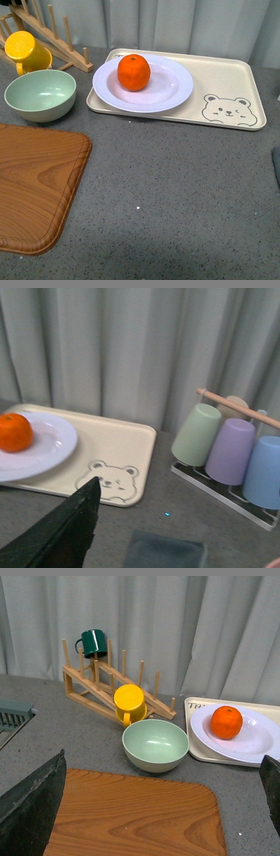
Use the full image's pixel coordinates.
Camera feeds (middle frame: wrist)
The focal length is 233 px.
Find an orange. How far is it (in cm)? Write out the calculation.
Pixel: (12, 432)
Edges: (4, 414), (18, 451)
Size in the image = sqrt((18 - 4)^2 + (451 - 414)^2) = 40 px
Actual size ≈ 7.8 cm
Depth = focal length * actual size / size in the image = 233 * 7.8 / 40 = 45.4 cm
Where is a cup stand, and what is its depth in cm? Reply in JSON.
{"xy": [228, 499], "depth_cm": 45.3}
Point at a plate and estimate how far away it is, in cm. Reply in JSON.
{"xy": [47, 443], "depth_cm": 52.7}
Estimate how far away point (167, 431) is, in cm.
68.6
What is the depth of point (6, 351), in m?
0.571
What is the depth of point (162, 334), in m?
0.520
